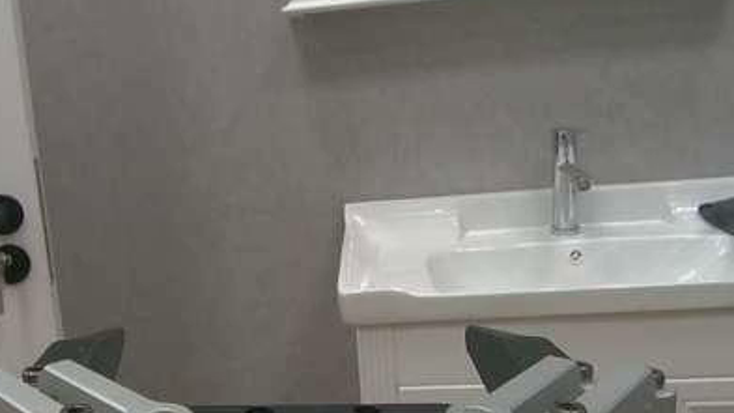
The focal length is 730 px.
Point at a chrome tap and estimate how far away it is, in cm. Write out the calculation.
Position in the image: (574, 180)
Opposite edges: (570, 232), (573, 130)
Size in pixels = √((573 − 570)² + (232 − 130)²) = 102 px
True size ≈ 18.3 cm
Distance = focal length × true size ÷ size in pixels = 730 × 18.3 ÷ 102 = 131.0 cm
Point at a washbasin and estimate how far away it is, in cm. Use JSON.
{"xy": [469, 256], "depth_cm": 126.2}
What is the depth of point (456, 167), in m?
1.37
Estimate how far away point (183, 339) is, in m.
1.50
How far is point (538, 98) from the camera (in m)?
1.33
